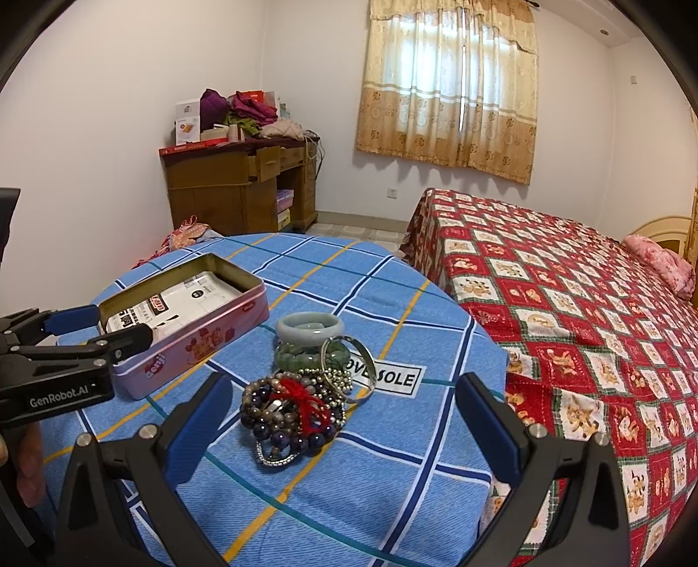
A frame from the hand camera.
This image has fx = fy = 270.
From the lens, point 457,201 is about 1026 mm away.
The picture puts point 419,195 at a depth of 2114 mm.
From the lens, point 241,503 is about 134 mm away.
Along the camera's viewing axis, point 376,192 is 2186 mm out.
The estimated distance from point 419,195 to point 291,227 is 1122 mm.
